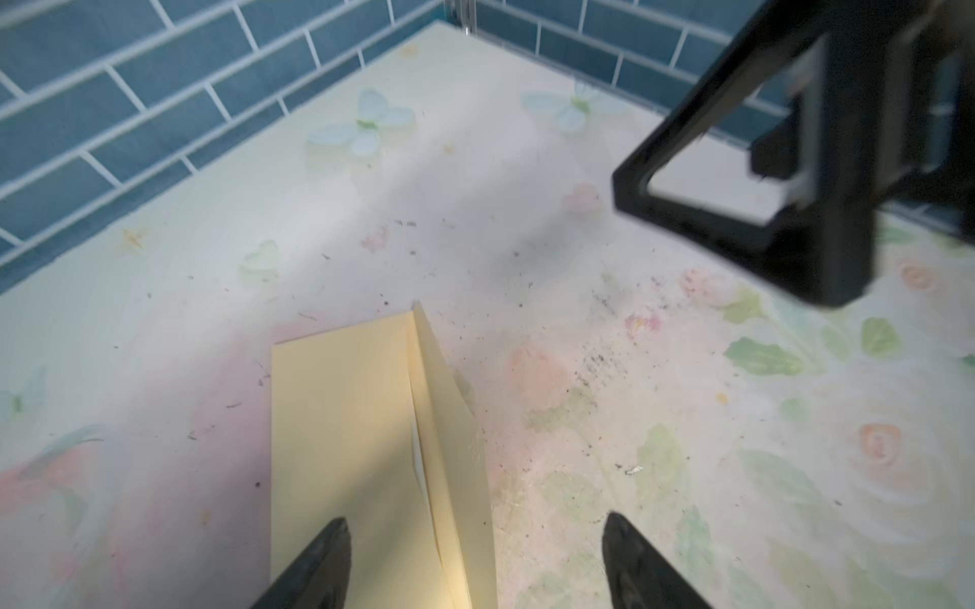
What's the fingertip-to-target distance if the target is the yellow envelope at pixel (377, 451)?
The yellow envelope at pixel (377, 451) is 6.1 inches away.
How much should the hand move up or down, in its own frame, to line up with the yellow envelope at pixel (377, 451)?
The TCP, moving up or down in the gripper's own frame to center on the yellow envelope at pixel (377, 451), needs to go 3.3 inches down.
